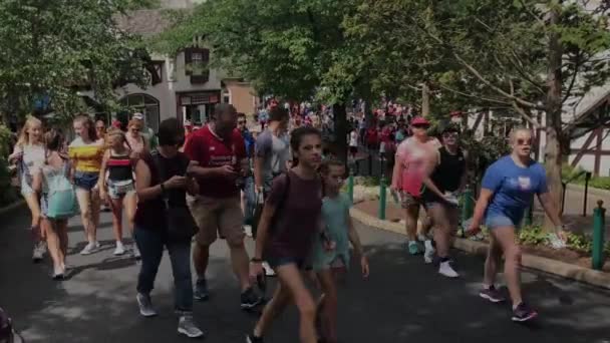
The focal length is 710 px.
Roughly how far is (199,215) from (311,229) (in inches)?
65.0

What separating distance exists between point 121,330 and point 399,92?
6.65 metres

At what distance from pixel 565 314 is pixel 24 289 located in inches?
203

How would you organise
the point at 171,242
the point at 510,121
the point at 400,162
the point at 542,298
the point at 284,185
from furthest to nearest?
the point at 510,121 → the point at 400,162 → the point at 542,298 → the point at 171,242 → the point at 284,185

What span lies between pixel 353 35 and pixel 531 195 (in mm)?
6171

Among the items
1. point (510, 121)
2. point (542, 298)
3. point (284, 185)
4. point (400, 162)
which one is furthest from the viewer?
point (510, 121)

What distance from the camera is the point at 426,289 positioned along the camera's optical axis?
6.99 meters

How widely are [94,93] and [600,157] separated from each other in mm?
13945

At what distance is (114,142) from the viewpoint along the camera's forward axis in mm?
8164

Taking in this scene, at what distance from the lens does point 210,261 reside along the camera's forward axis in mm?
8320

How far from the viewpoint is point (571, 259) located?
25.8 feet

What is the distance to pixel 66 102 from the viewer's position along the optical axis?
16375 mm

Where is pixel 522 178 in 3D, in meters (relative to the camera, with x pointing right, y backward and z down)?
(1.80, -5.89, 0.05)

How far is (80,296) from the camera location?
6.84 metres

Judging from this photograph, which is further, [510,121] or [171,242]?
[510,121]

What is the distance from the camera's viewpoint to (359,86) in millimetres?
16859

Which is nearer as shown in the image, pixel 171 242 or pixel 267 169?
pixel 171 242

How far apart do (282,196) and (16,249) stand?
19.4 feet

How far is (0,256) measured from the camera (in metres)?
8.81

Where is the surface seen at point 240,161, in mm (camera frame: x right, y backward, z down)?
(-560, -6164, -82)

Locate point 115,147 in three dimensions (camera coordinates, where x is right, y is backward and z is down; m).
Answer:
(-2.18, -8.20, -0.27)

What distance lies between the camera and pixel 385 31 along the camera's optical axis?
381 inches

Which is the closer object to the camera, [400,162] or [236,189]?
[236,189]
